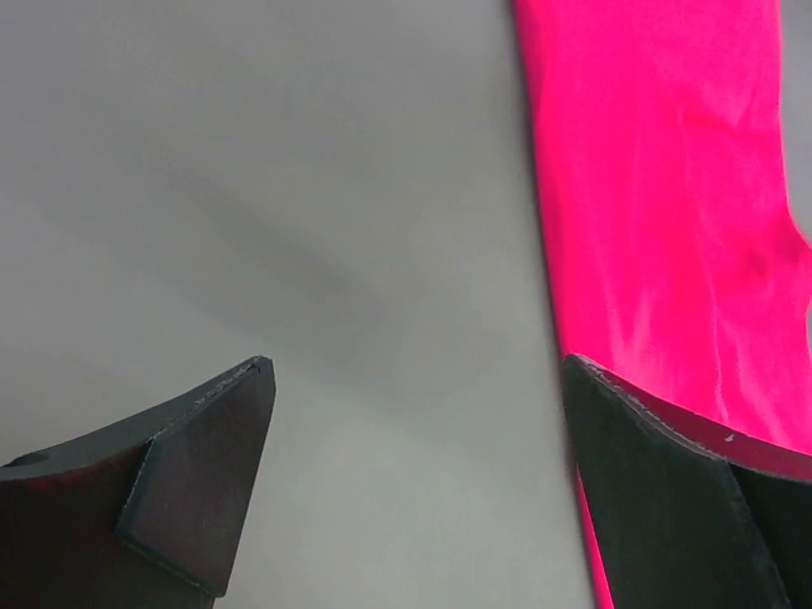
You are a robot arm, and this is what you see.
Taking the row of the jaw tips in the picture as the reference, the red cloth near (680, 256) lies above it.
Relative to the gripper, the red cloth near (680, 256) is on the right.
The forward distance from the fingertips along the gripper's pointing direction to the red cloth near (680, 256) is 15.6 centimetres.
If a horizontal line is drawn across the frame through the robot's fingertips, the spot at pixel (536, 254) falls above it.
